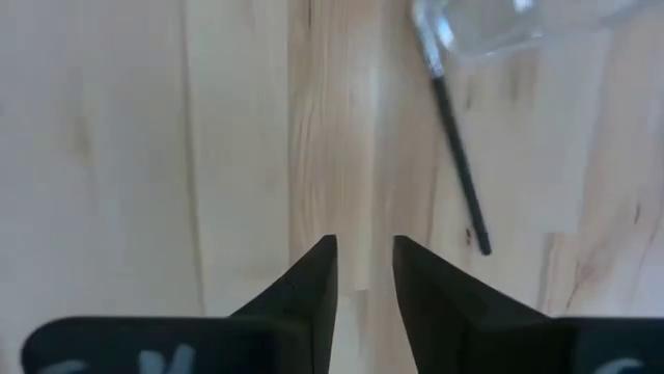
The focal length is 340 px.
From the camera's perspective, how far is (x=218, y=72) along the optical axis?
148 mm

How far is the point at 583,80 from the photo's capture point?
18.2 centimetres

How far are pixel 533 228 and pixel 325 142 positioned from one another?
135 millimetres

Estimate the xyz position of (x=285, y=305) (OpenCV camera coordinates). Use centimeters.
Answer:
(-0.9, 2.2, 6.2)

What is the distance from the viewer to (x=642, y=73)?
0.188 m

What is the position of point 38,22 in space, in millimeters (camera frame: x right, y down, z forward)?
(-116, -66, 132)

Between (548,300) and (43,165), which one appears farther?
(548,300)

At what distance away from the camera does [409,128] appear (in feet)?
0.557

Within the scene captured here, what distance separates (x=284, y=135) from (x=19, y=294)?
0.463 ft

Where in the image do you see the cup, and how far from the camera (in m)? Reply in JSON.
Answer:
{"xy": [519, 22], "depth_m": 0.168}

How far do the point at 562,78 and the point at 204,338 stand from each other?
0.213 meters

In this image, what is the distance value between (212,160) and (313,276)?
0.331 feet

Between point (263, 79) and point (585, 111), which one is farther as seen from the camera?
point (585, 111)

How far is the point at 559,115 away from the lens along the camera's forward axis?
0.184m

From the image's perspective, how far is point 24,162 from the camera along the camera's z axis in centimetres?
14.2

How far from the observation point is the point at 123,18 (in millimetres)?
137

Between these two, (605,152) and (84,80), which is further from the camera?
(605,152)

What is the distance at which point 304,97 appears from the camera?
0.516 ft
